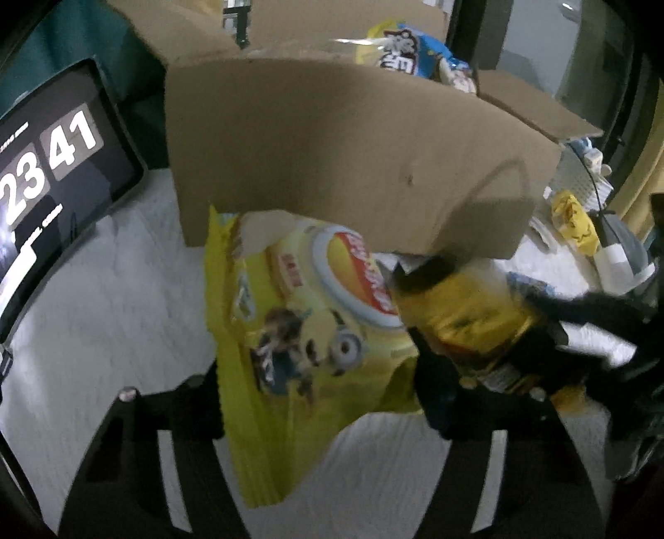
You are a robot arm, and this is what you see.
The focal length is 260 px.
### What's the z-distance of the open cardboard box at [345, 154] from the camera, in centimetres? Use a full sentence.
Along the camera's viewing axis, the open cardboard box at [345, 154] is 10.7 cm out.

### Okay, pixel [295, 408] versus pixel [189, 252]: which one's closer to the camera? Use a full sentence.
Between pixel [295, 408] and pixel [189, 252], the lens is nearest to pixel [295, 408].

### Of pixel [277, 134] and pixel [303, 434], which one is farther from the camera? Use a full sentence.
For pixel [303, 434] versus pixel [277, 134], the deeper object is pixel [277, 134].

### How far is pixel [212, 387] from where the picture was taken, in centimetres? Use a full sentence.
Relative to the camera, pixel [212, 387] sits at a depth of 7.4 cm.

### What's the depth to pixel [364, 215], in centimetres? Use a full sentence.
The camera's distance to pixel [364, 215] comes out to 13.1 cm.

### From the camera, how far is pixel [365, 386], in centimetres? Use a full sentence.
The distance from the camera to pixel [365, 386] is 7.5 cm.

